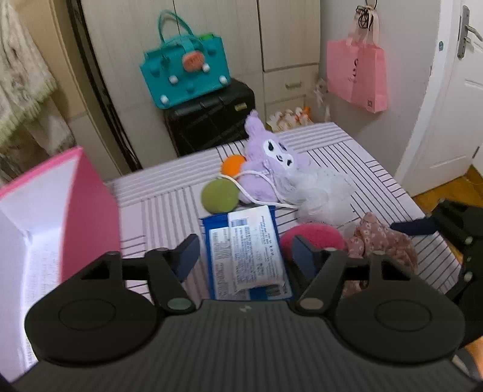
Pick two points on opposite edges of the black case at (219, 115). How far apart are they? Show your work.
Physical span ≈ 33.9 cm
Opposite edges: (169, 135), (255, 102)
Span in the image = sqrt((255 - 169)^2 + (135 - 102)^2) = 92 px
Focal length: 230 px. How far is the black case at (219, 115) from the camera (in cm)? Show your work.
Depth = focal length * physical span / span in the image = 230 * 33.9 / 92 = 84.8 cm
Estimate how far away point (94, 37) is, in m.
0.556
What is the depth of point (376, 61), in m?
0.593
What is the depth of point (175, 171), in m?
0.319
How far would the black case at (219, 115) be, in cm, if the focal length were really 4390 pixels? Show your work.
Depth = focal length * physical span / span in the image = 4390 * 33.9 / 92 = 1617.6 cm
